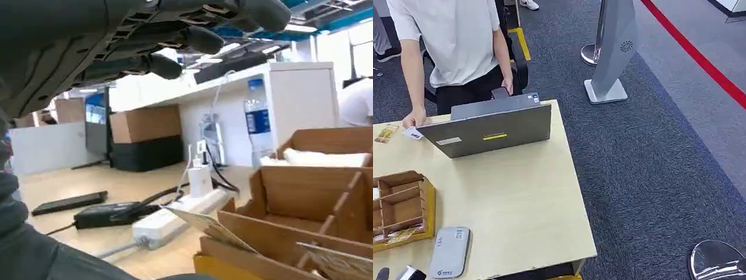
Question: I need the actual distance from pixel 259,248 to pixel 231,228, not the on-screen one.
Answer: 1.2 in

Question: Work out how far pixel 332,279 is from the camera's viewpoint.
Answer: 6.0 in

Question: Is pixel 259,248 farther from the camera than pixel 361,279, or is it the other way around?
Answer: Pixel 259,248

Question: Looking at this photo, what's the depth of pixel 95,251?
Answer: 16.8 in

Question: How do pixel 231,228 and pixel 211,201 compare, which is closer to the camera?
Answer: Pixel 231,228

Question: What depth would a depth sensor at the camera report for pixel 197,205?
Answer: 18.4 in

